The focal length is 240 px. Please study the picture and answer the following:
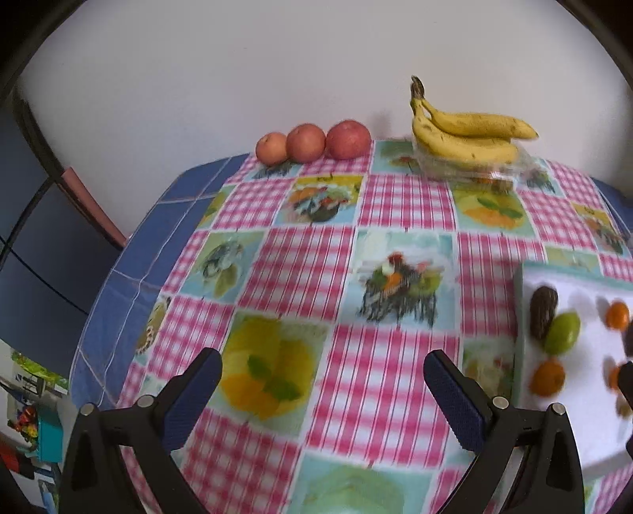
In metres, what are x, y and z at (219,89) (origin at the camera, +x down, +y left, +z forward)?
(-0.422, 0.226, 0.384)

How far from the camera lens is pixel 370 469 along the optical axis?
0.155m

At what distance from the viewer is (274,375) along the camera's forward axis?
0.223 meters

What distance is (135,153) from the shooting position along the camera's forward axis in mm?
571

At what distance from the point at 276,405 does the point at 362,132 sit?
1.341 feet

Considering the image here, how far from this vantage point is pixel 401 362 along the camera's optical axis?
0.200 meters

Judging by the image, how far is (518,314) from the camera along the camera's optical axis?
6.63 inches

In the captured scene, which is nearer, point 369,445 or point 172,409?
point 172,409

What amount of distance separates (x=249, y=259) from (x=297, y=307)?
106 millimetres

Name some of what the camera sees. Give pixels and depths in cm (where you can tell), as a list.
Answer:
- clear plastic box (471, 172)
- tray (522, 301): 16.3 cm

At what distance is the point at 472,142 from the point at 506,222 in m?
0.123

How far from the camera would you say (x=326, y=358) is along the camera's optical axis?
22.1 cm

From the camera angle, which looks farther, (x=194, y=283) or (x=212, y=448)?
(x=194, y=283)

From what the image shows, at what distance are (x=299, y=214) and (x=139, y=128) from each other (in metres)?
0.663

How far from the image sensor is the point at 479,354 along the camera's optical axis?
18.1 cm

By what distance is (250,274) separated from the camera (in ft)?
0.989

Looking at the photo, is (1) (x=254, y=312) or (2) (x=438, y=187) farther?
(2) (x=438, y=187)

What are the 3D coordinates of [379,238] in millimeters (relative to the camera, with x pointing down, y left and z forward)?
(-46, -69, 276)
